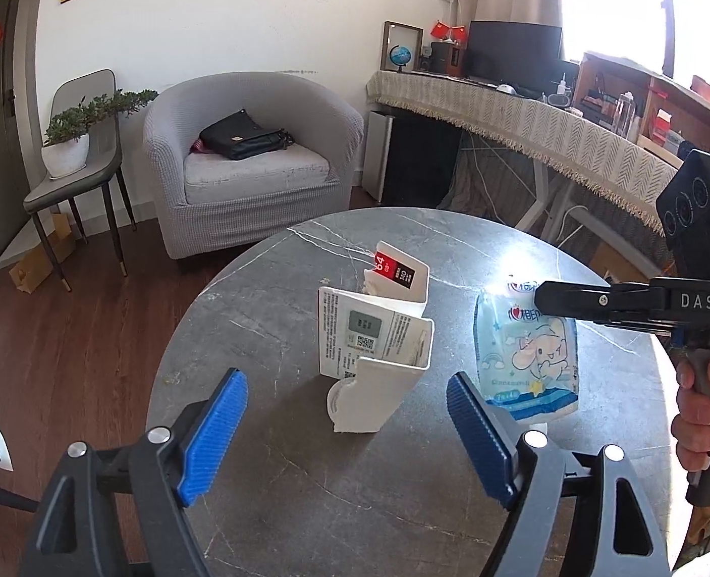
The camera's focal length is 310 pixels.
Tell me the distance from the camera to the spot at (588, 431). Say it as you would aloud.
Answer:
fifteen centimetres
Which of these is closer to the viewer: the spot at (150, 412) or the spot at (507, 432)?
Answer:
the spot at (507, 432)
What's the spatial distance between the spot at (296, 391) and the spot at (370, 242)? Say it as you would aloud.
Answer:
eighteen centimetres
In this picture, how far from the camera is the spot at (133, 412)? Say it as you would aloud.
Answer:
sixty centimetres
